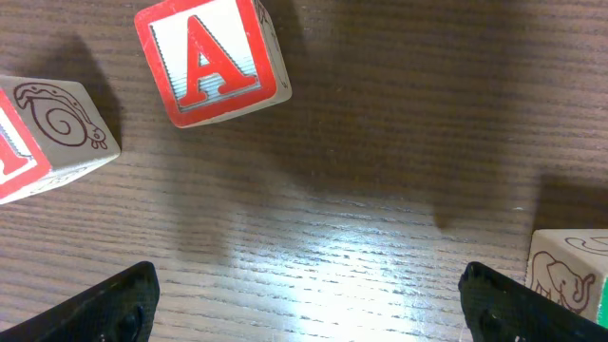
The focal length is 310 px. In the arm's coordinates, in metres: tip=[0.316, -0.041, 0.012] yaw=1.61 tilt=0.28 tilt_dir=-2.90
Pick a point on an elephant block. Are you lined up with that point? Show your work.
Elephant block: pixel (569, 276)
Where the gripper would land: (307, 248)
Error right in the picture ≈ 0.078 m
Error up in the picture ≈ 0.005 m, after correcting for the viewing angle (in raw pixels, the point is below the landing spot)
Picture right, in the arm's axes = (cos(yaw), sin(yaw)) = (cos(1.61), sin(1.61)) = (-0.039, 0.999)
Picture up, in the arm's axes = (-sin(yaw), cos(yaw)) = (-0.999, -0.039)
Move = error right × picture right + error up × picture up = 0.078 × (-0.039, 0.999) + 0.005 × (-0.999, -0.039) = (-0.008, 0.078) m
New position = tip + move = (0.316, -0.041) + (-0.008, 0.078) = (0.308, 0.037) m
Distance to move = √((-0.008)² + 0.078²) = 0.078 m
Lined up (within 0.02 m)? 0.078 ≥ 0.02, so no
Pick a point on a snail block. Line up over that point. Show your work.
Snail block: pixel (57, 124)
Where the gripper would land: (307, 248)
Error right in the picture ≈ -0.076 m
Error up in the picture ≈ 0.047 m
Picture right, in the arm's axes = (cos(yaw), sin(yaw)) = (cos(1.61), sin(1.61)) = (-0.039, 0.999)
Picture up, in the arm's axes = (-sin(yaw), cos(yaw)) = (-0.999, -0.039)
Move = error right × picture right + error up × picture up = -0.076 × (-0.039, 0.999) + 0.047 × (-0.999, -0.039) = (-0.044, -0.078) m
New position = tip + move = (0.316, -0.041) + (-0.044, -0.078) = (0.272, -0.119) m
Distance to move = √((-0.044)² + (-0.078)²) = 0.090 m
Lined up to begin with (within 0.02 m)? 0.090 ≥ 0.02, so no
